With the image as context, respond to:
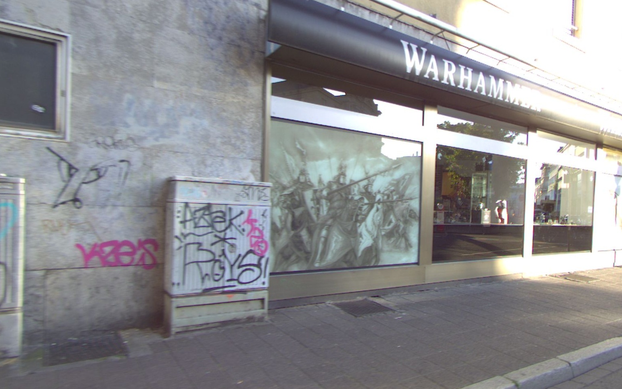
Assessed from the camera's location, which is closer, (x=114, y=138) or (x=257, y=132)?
(x=114, y=138)

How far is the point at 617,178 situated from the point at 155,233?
1226 centimetres

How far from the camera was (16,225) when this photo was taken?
11.9 feet

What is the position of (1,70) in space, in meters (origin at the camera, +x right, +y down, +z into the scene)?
(-2.87, -1.10, 3.78)

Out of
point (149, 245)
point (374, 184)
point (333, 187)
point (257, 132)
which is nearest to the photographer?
point (149, 245)

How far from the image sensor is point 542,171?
1690cm

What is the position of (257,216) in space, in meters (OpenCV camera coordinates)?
(-0.62, 0.24, 4.65)

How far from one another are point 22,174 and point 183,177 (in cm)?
141

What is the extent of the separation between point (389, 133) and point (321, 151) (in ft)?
4.05

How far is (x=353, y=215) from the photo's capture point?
584cm

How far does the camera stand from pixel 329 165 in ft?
18.6

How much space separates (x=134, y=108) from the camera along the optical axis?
425 centimetres

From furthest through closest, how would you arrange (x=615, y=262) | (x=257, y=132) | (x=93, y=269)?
(x=615, y=262) → (x=257, y=132) → (x=93, y=269)

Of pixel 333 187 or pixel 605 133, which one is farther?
pixel 605 133

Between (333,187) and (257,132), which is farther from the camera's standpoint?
(333,187)

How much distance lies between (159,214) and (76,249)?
33.3 inches

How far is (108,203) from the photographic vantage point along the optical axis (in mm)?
4118

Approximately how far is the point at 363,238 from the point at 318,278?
0.96m

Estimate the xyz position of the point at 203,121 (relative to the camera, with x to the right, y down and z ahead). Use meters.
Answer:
(-1.24, -0.80, 4.64)

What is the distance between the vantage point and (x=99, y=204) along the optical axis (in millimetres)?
4078

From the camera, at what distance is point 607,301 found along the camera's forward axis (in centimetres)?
633

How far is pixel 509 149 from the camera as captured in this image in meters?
7.94

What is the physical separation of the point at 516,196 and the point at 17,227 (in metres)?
8.44
